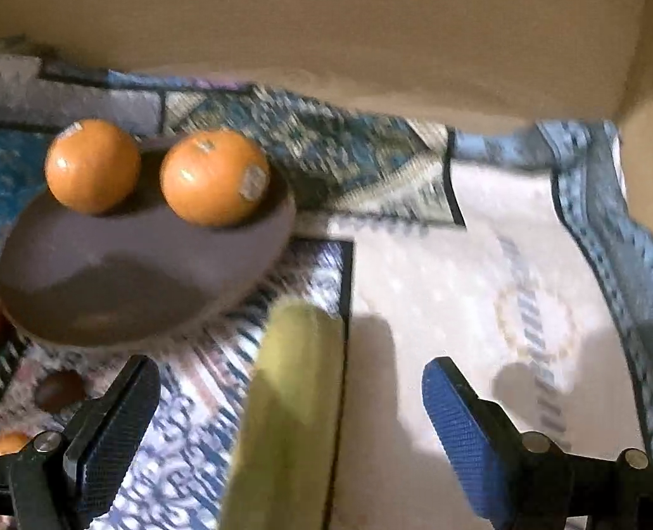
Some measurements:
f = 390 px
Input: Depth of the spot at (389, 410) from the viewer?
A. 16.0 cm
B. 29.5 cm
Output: A. 16.0 cm
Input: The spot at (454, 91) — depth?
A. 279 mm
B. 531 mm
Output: A. 279 mm
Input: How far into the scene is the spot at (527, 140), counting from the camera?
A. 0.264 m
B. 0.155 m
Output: A. 0.264 m
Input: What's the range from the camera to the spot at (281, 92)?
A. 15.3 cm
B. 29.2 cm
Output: B. 29.2 cm
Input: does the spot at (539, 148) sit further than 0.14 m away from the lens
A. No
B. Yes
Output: B. Yes
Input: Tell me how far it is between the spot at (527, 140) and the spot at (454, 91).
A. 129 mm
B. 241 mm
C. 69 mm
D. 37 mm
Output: C. 69 mm
